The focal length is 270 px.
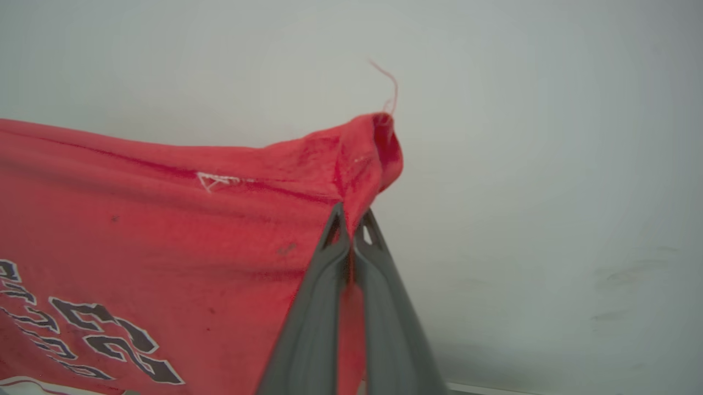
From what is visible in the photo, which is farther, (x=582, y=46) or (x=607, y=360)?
(x=607, y=360)

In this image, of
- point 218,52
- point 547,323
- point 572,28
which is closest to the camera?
point 572,28

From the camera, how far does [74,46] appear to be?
31.1 centimetres

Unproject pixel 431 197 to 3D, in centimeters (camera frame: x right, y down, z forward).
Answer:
(10.4, 0.2, 34.2)

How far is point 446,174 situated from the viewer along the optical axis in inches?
12.77

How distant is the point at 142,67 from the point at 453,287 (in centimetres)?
51.5

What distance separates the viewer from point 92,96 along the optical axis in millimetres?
341

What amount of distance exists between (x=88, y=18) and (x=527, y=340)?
773 mm

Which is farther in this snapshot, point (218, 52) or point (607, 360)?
point (607, 360)

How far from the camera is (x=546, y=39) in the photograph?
0.803 ft

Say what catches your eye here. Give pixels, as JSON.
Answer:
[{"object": "loose thread", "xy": [396, 90]}]

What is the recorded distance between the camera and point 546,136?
285mm

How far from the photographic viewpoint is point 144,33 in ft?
0.964

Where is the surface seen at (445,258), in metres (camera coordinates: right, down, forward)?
(0.137, 0.091, 0.388)

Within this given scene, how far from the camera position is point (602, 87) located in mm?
255

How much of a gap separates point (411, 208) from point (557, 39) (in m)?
0.229

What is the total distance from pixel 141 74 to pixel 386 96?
0.298 m

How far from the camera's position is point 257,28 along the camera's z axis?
0.277 meters
